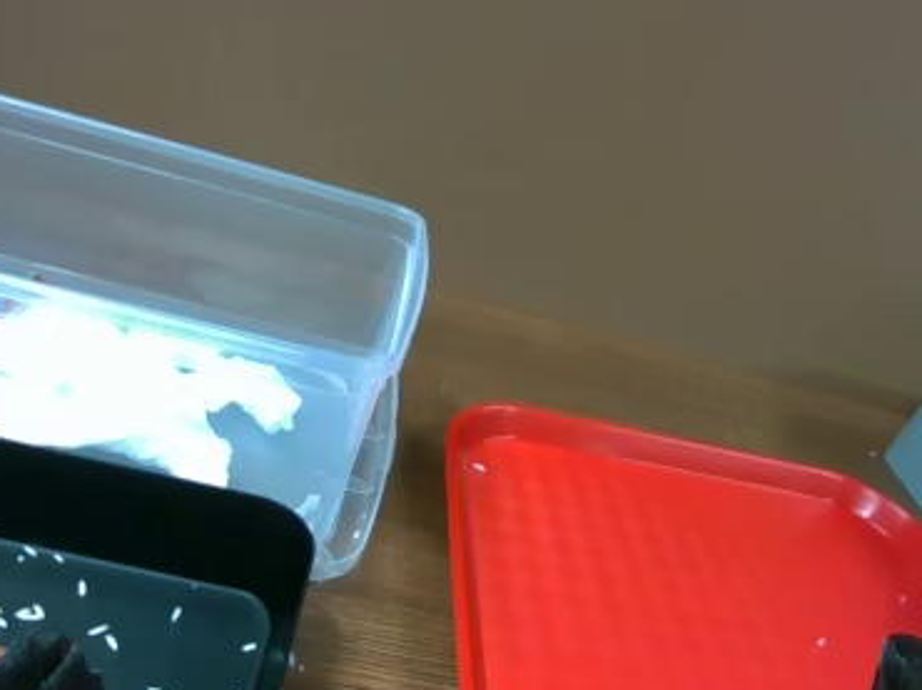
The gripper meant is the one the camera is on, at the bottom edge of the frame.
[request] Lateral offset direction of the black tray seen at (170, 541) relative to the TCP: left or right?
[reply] left
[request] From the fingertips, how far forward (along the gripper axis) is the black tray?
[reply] 178 mm
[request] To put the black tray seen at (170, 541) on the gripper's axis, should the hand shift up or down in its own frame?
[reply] down
